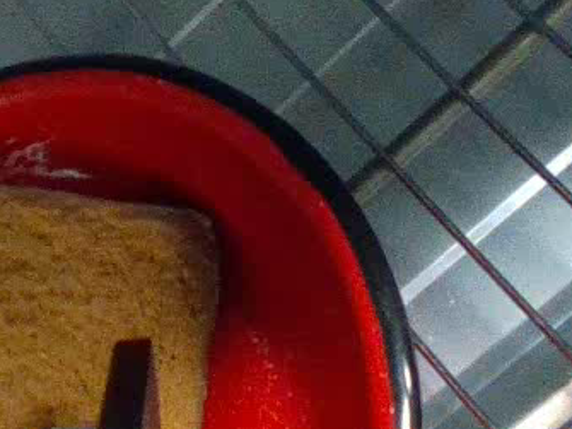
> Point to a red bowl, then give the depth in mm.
(301, 339), 221mm
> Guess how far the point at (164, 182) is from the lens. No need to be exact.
235mm
